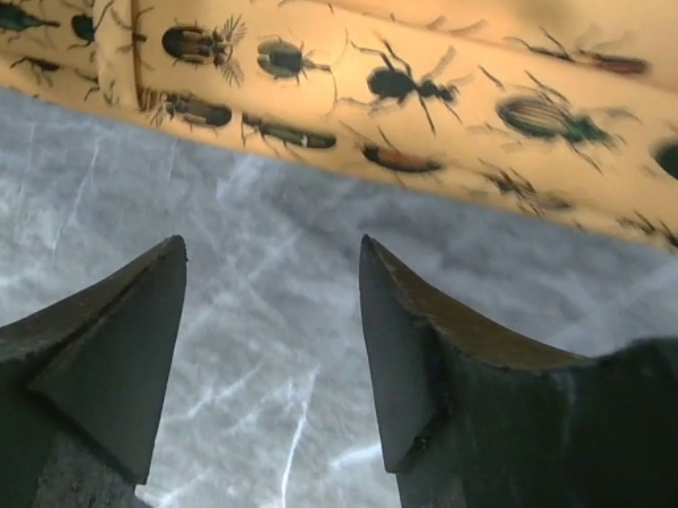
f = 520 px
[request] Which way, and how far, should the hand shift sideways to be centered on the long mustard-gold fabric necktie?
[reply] 5.5 cm to the right, more or less.
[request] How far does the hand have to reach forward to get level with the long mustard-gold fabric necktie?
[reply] Looks like 1.9 cm.
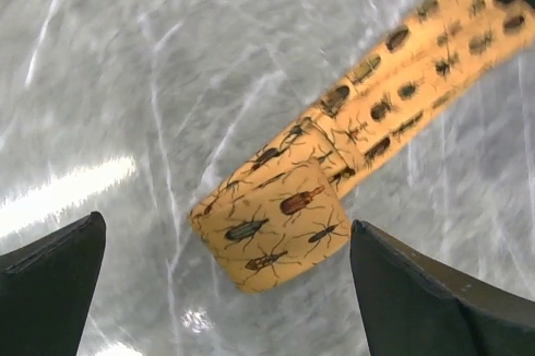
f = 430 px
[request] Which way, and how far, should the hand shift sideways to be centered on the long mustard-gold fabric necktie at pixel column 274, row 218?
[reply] 2.2 cm to the right, more or less.
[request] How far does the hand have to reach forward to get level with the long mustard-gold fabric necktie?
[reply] Looks like 5.1 cm.
